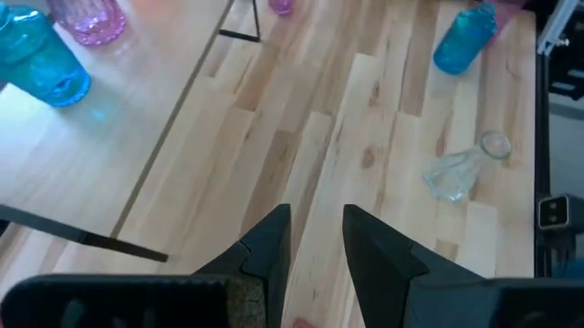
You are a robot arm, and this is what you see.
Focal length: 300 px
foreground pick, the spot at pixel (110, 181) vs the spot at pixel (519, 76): spot at pixel (110, 181)
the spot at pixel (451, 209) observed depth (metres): 0.433
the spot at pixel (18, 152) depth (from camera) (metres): 0.302
